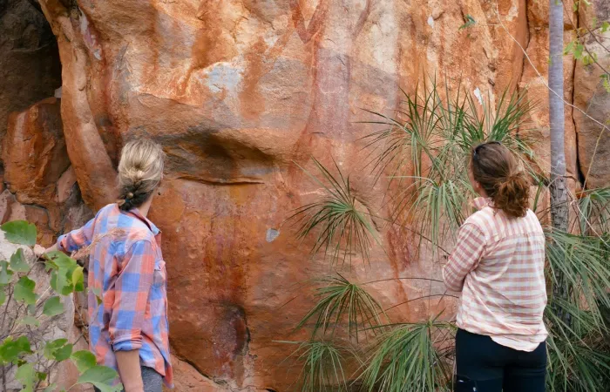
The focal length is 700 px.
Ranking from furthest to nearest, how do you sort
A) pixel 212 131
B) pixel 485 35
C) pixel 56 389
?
pixel 485 35 > pixel 212 131 > pixel 56 389

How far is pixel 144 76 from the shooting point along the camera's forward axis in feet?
11.8

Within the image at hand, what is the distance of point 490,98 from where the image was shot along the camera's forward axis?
4.56 metres

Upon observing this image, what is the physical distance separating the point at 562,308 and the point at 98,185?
2460 millimetres

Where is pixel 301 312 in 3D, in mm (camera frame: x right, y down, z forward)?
(-16, 624, 3768)

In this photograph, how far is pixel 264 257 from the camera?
3760 mm

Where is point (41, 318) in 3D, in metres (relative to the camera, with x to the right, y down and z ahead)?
(-0.99, 0.46, 2.63)

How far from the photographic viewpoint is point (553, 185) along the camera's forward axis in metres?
3.51

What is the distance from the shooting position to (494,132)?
3.27 metres

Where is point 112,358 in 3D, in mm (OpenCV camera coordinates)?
(-568, 480, 2076)

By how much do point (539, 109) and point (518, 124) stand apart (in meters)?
1.23

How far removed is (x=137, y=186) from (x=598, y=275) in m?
2.13

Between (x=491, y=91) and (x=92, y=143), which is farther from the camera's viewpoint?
(x=491, y=91)

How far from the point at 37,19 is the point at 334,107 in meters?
2.21

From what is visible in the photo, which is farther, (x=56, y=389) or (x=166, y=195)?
(x=166, y=195)

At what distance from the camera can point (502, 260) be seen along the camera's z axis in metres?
2.31

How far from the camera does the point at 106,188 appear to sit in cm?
383

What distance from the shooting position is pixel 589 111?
5.07 meters

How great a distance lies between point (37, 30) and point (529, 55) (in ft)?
11.1

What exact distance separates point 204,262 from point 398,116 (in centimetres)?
135

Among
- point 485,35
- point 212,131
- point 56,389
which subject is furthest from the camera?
point 485,35

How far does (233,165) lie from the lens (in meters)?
3.76
